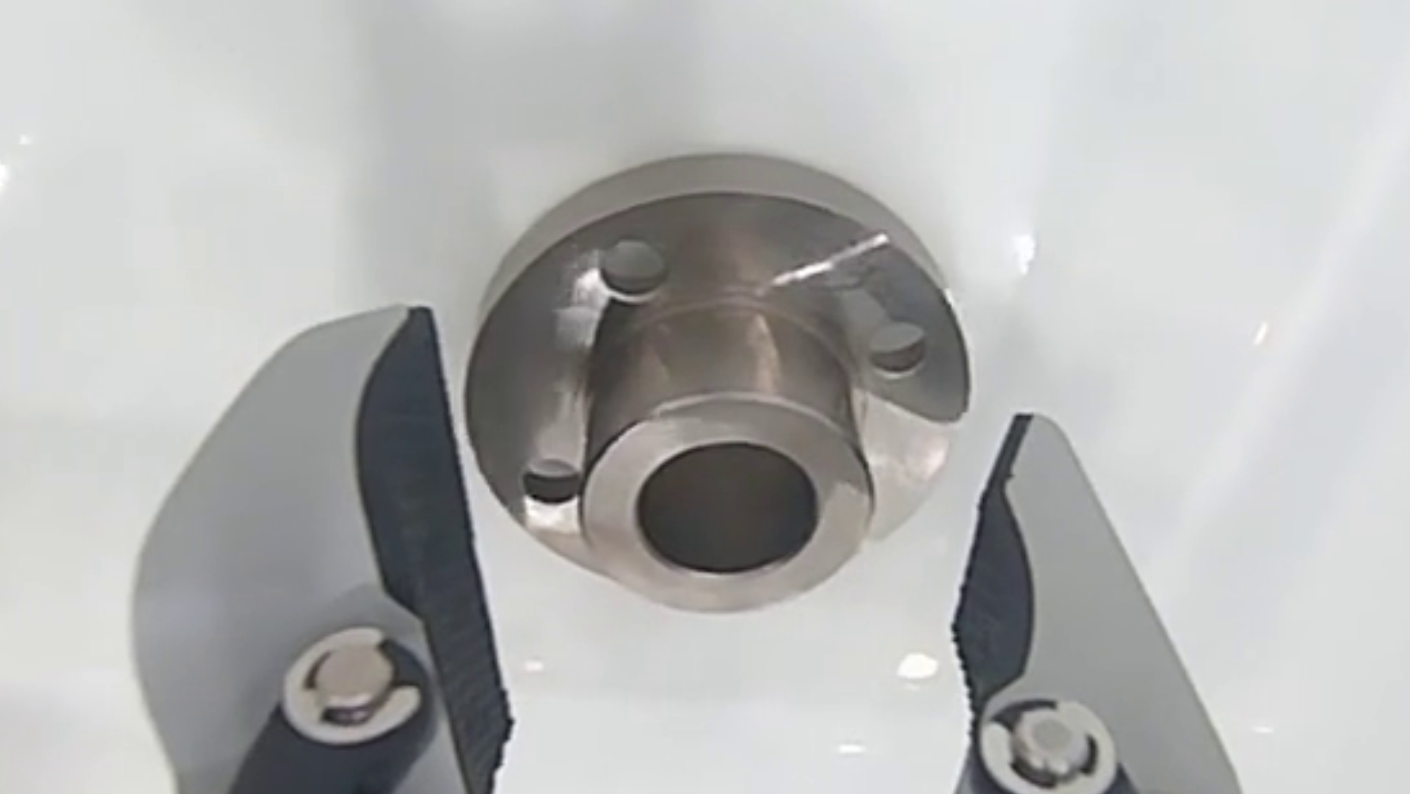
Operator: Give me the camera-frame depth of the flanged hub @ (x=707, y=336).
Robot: around 12.6 centimeters
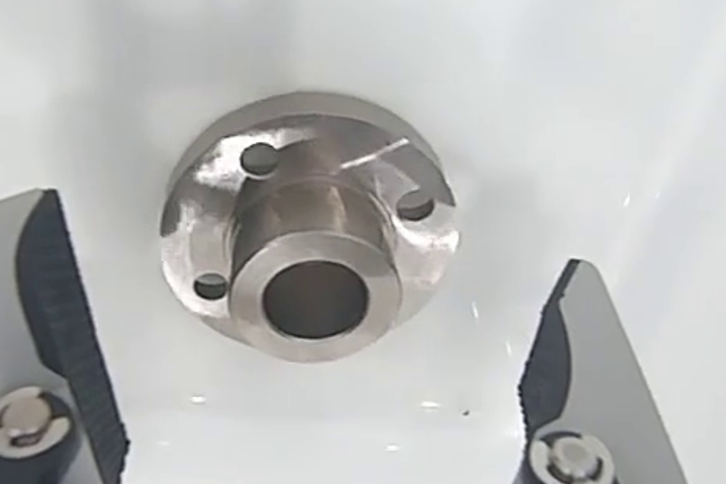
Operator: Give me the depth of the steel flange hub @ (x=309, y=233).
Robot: around 12.5 centimeters
